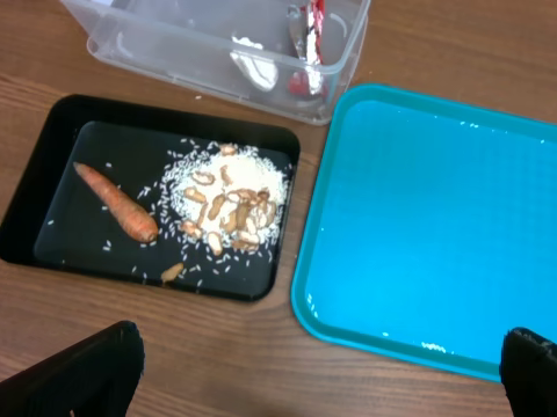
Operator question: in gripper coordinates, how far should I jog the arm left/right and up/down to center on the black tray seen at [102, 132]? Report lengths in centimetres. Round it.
To line the gripper up with the black tray seen at [102, 132] in its own frame, it should move 26 cm to the left and 4 cm down.
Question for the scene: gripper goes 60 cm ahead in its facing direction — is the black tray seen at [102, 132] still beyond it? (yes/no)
No
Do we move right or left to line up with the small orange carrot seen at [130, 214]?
Easy: left.
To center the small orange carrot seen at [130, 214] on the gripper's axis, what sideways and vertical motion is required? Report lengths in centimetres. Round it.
Go 20 cm to the left and 10 cm down.
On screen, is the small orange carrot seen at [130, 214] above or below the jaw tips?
The small orange carrot seen at [130, 214] appears above the jaw tips in the picture.
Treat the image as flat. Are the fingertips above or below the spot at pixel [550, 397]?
The fingertips appear above the spot at pixel [550, 397] in the image.
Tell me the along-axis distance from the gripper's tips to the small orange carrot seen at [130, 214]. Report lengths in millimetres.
Something like 270 mm.
